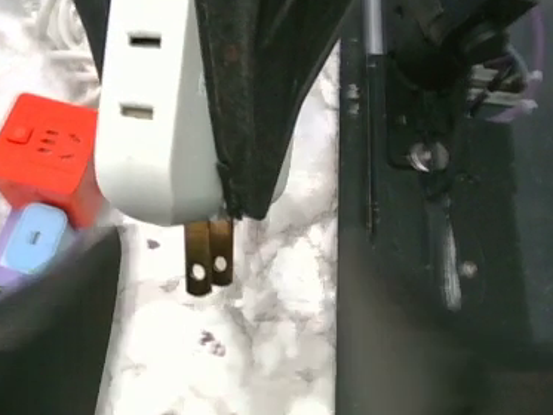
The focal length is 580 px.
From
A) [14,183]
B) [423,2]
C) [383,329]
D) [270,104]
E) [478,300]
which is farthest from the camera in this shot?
[478,300]

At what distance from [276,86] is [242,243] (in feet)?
1.075

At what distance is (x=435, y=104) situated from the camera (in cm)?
50.4

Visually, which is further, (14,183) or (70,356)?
(14,183)

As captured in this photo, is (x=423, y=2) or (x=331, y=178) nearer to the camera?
(x=423, y=2)

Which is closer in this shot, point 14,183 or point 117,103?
point 117,103

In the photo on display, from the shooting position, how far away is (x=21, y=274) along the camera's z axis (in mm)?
376

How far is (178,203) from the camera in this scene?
10.8 centimetres

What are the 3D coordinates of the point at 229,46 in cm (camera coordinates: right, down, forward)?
(-0.9, -2.9, 10.2)

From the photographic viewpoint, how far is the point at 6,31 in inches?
18.38

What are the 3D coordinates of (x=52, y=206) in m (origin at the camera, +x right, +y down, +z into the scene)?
(-0.138, -0.001, 0.354)

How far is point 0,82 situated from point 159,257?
0.193 m

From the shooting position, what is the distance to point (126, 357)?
404 mm

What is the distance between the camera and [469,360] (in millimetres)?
69

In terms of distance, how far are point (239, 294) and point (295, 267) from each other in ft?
0.157

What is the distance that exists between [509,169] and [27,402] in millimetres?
488

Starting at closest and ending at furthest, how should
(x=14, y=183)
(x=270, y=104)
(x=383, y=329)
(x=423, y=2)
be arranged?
(x=383, y=329), (x=270, y=104), (x=14, y=183), (x=423, y=2)

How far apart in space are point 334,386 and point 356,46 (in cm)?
29.4

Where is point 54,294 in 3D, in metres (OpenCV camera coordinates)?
(-0.038, 0.015, 0.098)

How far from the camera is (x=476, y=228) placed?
1.583 feet

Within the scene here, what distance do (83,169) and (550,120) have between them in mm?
414

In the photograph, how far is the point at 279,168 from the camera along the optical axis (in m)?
0.132

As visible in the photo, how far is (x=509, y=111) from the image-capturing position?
1.725ft
